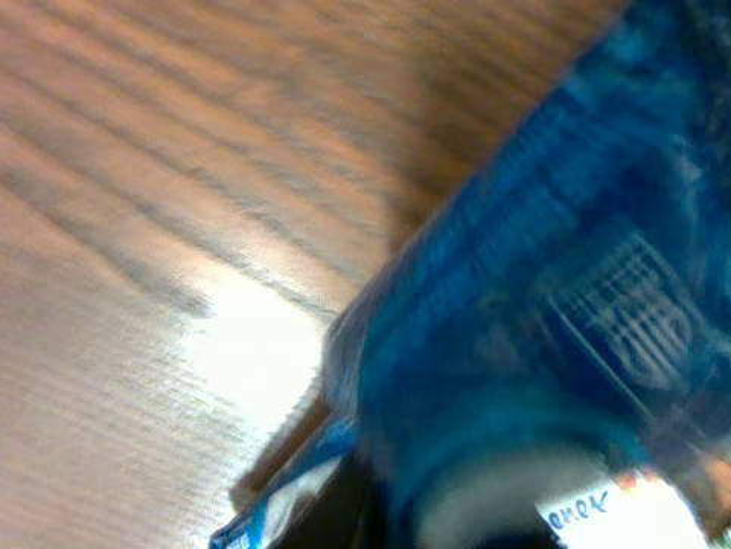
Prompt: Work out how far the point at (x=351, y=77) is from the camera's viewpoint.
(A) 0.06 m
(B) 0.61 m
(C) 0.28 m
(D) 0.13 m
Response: (D)

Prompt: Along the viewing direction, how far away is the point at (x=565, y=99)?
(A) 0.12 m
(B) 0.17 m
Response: (A)

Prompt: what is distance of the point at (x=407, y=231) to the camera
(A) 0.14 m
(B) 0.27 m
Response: (A)

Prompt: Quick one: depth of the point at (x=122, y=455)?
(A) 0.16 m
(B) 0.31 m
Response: (A)

